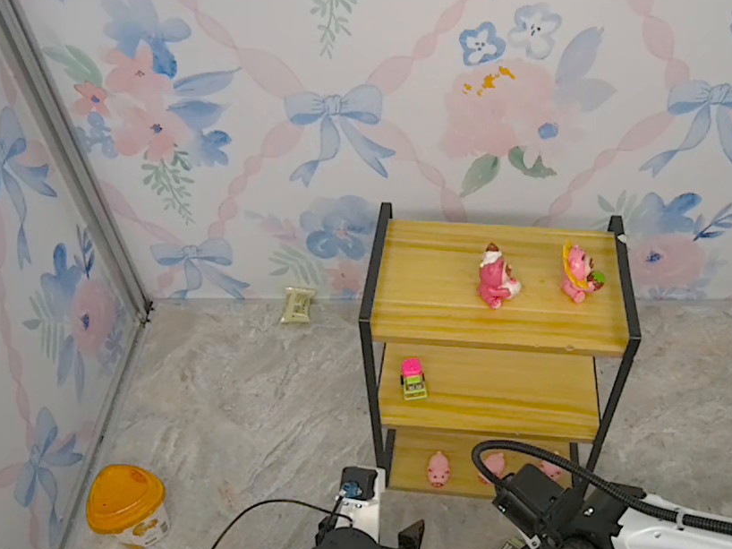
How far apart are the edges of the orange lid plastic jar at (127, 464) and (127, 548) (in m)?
0.110
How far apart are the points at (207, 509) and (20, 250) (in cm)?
43.7
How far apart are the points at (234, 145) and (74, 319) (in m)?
0.377
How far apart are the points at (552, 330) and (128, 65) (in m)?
0.689
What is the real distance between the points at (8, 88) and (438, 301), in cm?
65.1
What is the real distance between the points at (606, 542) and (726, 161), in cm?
70.7
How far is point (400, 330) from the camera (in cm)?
73.0
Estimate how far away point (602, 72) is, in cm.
93.1
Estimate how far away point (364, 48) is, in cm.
91.4
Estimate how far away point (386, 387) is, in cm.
89.5
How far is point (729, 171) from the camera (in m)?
1.049
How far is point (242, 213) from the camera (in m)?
1.114
